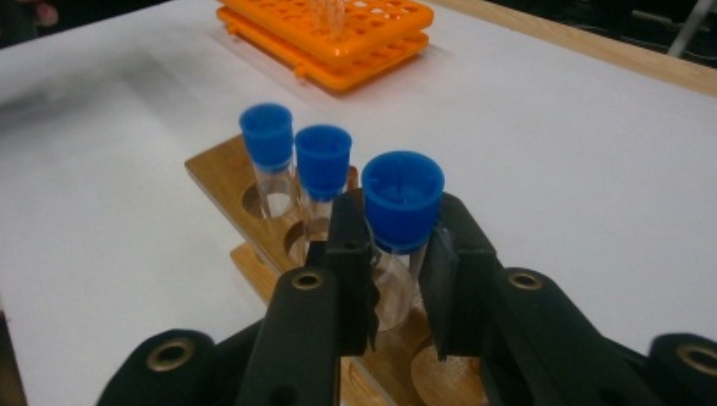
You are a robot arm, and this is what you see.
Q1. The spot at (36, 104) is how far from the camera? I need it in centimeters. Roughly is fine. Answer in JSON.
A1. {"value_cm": 37}

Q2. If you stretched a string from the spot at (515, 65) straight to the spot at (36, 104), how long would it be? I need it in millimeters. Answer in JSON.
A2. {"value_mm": 469}

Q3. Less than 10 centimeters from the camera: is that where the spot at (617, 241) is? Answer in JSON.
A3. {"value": false}

